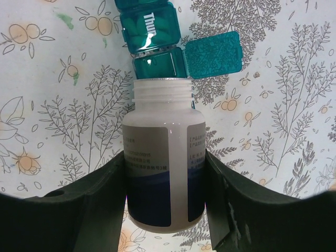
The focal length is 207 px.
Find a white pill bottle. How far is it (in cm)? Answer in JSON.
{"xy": [163, 115], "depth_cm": 10.7}
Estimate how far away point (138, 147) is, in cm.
10.9
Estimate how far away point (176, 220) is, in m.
0.114
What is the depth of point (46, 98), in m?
0.163
